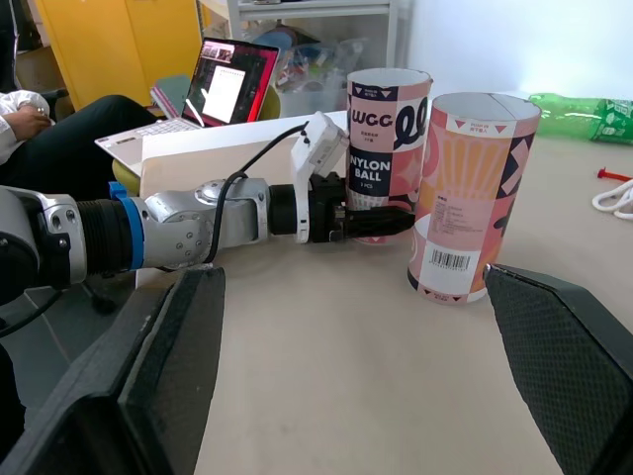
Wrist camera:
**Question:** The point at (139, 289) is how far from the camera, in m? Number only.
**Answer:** 0.075

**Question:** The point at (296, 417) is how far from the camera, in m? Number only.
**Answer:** 0.241

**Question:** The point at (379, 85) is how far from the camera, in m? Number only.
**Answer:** 0.305

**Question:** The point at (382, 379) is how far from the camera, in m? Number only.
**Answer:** 0.262

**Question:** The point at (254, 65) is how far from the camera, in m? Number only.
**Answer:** 1.030

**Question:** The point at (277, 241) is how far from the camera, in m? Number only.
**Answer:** 0.393

